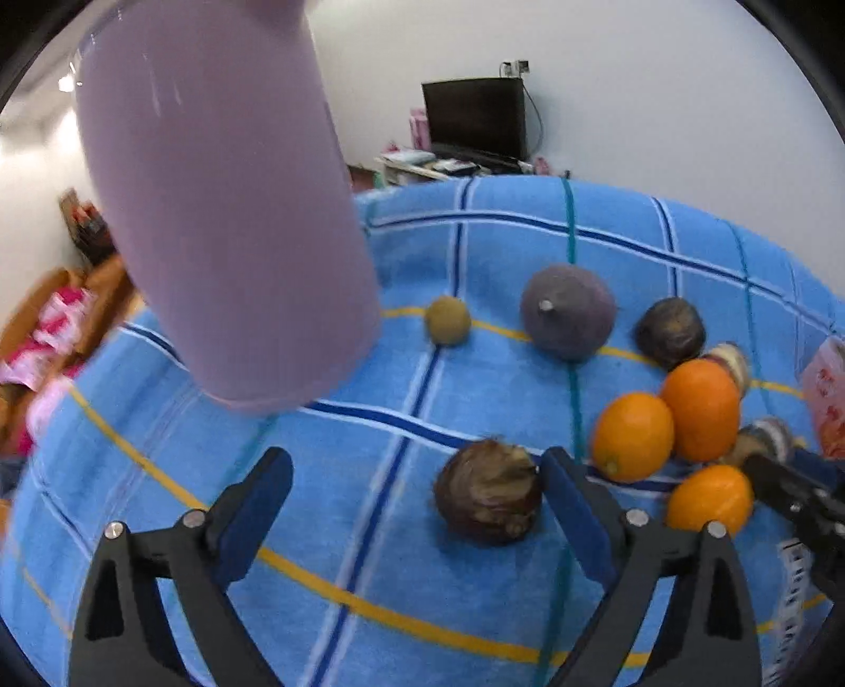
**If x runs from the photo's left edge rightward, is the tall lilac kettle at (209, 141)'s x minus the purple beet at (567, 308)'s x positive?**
no

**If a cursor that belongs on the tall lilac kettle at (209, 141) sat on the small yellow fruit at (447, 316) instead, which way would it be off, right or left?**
right

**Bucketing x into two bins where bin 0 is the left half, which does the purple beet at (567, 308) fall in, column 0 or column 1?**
column 1

